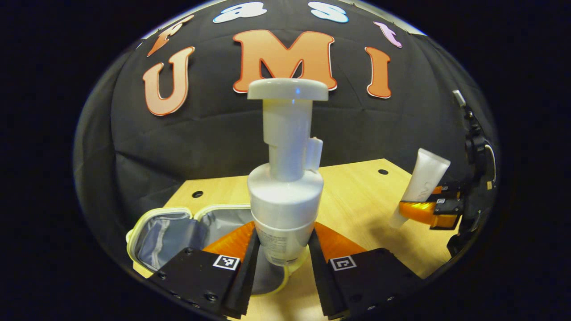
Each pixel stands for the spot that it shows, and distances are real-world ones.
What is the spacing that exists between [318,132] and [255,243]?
1.736 feet

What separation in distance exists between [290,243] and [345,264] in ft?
0.158

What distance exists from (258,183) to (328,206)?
41.5 cm

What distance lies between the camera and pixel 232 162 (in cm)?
59.0

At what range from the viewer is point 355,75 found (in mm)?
404

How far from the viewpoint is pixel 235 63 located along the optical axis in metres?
0.343

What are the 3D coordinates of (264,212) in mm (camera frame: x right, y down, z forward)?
(-13, 34, 80)

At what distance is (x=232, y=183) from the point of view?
60.7 centimetres

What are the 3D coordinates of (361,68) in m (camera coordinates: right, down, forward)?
(0.297, -0.419, 0.383)

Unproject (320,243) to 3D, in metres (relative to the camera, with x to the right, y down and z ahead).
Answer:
(0.028, 0.073, 0.095)

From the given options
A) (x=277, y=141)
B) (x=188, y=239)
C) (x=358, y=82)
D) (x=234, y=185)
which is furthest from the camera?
(x=234, y=185)

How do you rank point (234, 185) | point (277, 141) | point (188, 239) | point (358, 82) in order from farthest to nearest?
1. point (234, 185)
2. point (358, 82)
3. point (188, 239)
4. point (277, 141)

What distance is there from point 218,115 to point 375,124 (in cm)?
66.6

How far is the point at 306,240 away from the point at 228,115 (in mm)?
494

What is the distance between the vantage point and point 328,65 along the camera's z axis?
14.78 inches

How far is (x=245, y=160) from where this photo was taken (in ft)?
1.930

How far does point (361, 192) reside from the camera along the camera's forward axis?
47.5cm

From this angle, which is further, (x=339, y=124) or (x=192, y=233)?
(x=339, y=124)

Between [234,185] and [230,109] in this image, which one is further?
[234,185]

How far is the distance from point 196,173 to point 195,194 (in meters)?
0.126

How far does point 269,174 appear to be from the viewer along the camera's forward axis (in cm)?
8.7

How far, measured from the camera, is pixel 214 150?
1.769 ft

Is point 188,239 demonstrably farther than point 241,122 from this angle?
No
